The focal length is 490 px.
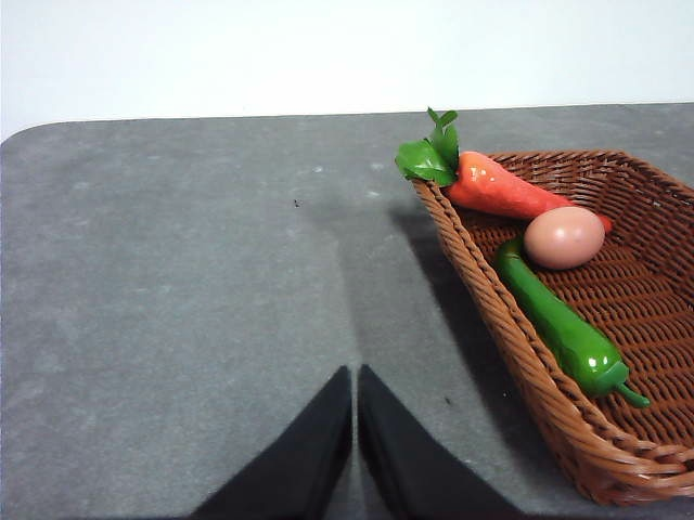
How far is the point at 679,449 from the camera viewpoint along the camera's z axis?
172 mm

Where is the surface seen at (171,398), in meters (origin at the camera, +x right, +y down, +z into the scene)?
(-0.104, 0.078, 0.280)

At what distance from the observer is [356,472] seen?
24.3 centimetres

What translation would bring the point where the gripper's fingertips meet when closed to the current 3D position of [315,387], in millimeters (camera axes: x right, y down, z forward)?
(-24, 44, 164)

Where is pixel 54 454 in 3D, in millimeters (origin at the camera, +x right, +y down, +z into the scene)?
(-151, 98, 248)

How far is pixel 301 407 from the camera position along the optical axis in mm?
275

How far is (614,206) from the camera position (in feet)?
1.372

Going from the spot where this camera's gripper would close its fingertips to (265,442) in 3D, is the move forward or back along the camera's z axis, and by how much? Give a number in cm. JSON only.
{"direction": "forward", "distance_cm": 13.3}

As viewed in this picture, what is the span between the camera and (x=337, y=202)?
0.494m

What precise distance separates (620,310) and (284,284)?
234 mm

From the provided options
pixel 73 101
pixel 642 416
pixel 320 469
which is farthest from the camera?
pixel 73 101

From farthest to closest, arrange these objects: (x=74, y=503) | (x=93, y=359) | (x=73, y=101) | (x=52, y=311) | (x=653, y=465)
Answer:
(x=73, y=101) → (x=52, y=311) → (x=93, y=359) → (x=74, y=503) → (x=653, y=465)

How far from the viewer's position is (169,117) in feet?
2.370

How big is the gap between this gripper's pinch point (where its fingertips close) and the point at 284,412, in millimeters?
164

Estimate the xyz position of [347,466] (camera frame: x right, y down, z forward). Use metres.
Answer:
(-0.004, 0.102, 0.245)

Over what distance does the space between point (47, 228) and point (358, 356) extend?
1.051 ft

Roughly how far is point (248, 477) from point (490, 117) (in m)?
0.745

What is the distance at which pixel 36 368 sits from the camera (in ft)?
0.977

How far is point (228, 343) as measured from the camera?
31.8 centimetres

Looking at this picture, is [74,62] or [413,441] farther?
[74,62]

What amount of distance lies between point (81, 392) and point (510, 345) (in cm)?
23.7

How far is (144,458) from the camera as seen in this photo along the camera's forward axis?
0.247 metres

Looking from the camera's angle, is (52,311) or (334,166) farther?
(334,166)

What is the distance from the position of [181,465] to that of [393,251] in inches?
9.22

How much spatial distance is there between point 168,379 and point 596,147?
22.98 inches

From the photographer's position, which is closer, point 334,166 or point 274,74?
point 334,166

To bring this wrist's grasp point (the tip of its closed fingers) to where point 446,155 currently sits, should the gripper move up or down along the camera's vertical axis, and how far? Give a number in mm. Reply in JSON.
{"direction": "up", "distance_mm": 111}
